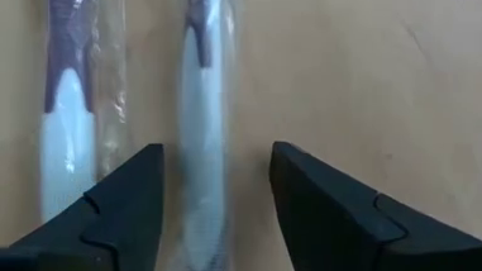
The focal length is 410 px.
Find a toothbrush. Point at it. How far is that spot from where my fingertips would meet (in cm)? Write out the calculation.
Where the fingertips would meet: pixel (227, 163), depth ≈ 10.9 cm
Toothbrush: pixel (67, 127), depth ≈ 11.1 cm
Forward = object depth − fingertip depth = 11.1 − 10.9 = 0.2 cm
Right of the fingertips ≈ -4.3 cm
Down from the fingertips ≈ -0.9 cm
Total distance = √(forward² + right² + down²) = √(0.2² + (-4.3)² + (-0.9)²) = 4.4 cm
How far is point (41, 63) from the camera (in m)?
0.119
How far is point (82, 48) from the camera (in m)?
0.115
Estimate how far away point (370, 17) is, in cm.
11.3
